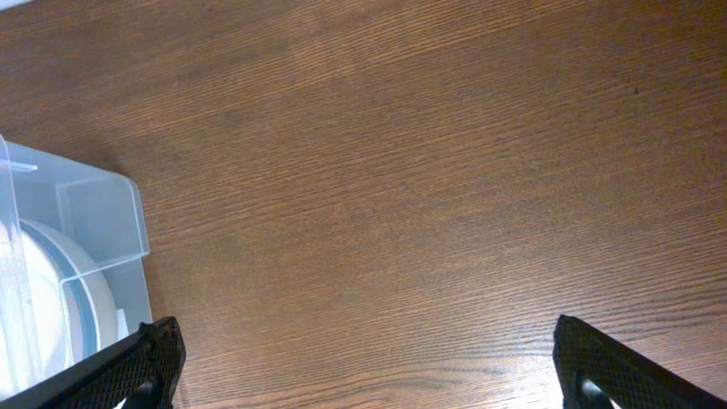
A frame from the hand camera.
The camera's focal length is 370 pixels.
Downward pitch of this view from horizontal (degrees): 86
